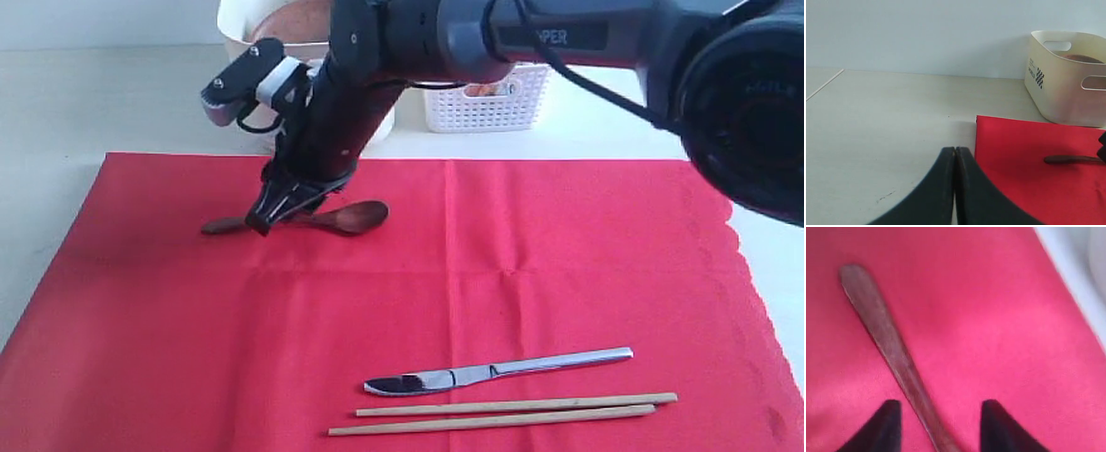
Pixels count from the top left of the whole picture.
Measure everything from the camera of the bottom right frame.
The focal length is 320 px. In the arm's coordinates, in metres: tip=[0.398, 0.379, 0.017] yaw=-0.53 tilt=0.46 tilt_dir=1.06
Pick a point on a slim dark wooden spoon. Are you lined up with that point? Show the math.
Slim dark wooden spoon: pixel (895, 359)
Going straight down, the gripper lands at: (938, 409)
Gap right in the image ~ -0.020 m
Gap up in the image ~ 0.023 m
Image right, in the arm's axes = (cos(yaw), sin(yaw)) = (cos(-0.53), sin(-0.53)) = (0.863, -0.506)
Image up, in the arm's axes = (-sin(yaw), cos(yaw)) = (0.506, 0.863)
Move = gap right * image right + gap up * image up = -0.020 * (0.863, -0.506) + 0.023 * (0.506, 0.863) = (-0.006, 0.030) m
Target = tip + move = (0.398, 0.379) + (-0.006, 0.030) = (0.392, 0.409) m
Length of the move = sqrt((-0.006)**2 + 0.030**2) = 0.031 m
Lined up (within 0.02 m)? 0.031 >= 0.02, so no
